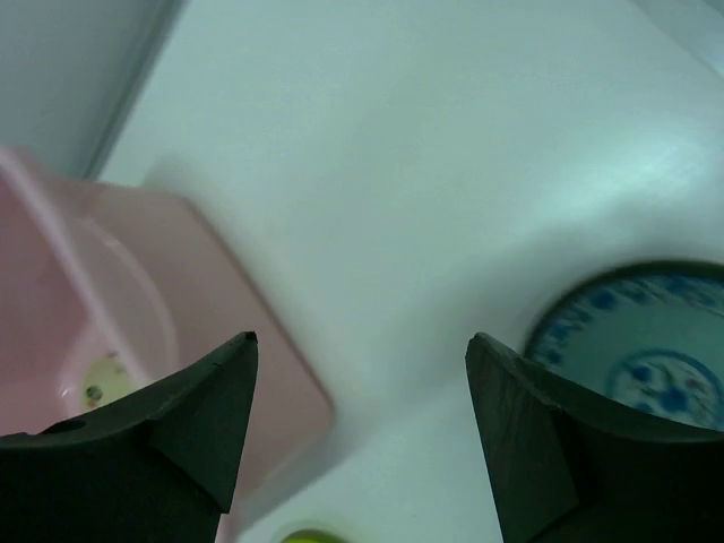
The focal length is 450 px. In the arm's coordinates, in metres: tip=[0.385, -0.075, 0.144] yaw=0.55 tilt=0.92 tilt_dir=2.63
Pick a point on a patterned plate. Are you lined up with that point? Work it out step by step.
Patterned plate: pixel (637, 334)
Going straight down, the gripper lands at: (498, 292)
Error right in the image ≈ 0.076 m
Error up in the image ≈ -0.019 m
Image right, in the arm's axes = (cos(yaw), sin(yaw)) = (cos(0.55), sin(0.55)) = (0.853, 0.523)
Image up, in the arm's axes = (-sin(yaw), cos(yaw)) = (-0.523, 0.853)
Move = error right × image right + error up × image up = 0.076 × (0.853, 0.523) + (-0.019) × (-0.523, 0.853) = (0.075, 0.024) m
New position = tip + move = (0.385, -0.075) + (0.075, 0.024) = (0.460, -0.051) m
Distance to move = √(0.075² + 0.024²) = 0.079 m
Lined up (within 0.02 m)? 0.079 ≥ 0.02, so no
